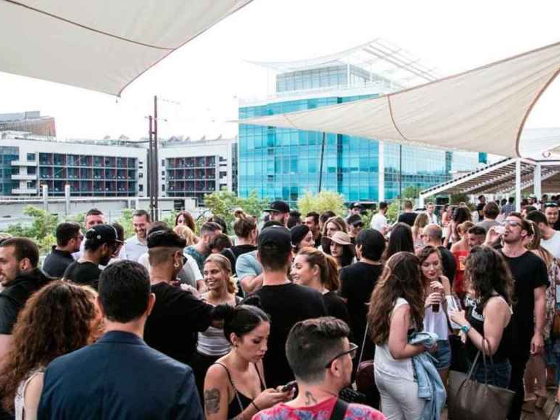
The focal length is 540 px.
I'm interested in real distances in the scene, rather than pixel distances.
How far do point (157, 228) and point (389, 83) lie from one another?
219ft

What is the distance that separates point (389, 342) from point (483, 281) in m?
0.84

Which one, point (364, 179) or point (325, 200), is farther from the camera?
point (364, 179)

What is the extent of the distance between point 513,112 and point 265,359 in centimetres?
562

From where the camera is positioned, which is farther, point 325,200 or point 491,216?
point 325,200

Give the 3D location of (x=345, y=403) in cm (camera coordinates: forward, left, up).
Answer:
(175, -21, -63)

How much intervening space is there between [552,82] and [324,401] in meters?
5.51

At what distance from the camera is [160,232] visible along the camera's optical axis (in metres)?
2.83

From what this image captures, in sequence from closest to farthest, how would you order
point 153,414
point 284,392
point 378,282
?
point 153,414 < point 284,392 < point 378,282

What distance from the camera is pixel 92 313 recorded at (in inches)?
91.4

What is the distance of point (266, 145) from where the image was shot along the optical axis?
209ft

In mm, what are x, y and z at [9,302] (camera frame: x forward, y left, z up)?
(2624, 1293, -442)

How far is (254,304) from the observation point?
269cm

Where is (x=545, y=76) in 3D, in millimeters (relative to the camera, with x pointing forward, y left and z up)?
(5825, -2912, 1458)

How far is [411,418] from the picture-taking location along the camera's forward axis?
2.98 meters

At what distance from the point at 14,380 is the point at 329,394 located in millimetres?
1274

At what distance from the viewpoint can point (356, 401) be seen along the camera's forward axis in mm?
2401

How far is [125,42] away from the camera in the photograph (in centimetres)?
385

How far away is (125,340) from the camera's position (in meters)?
1.82

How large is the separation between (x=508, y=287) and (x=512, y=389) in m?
0.85

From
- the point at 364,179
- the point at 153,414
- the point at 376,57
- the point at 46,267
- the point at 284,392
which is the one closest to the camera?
the point at 153,414

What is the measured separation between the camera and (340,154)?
5920 cm

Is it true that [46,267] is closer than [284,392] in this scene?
No
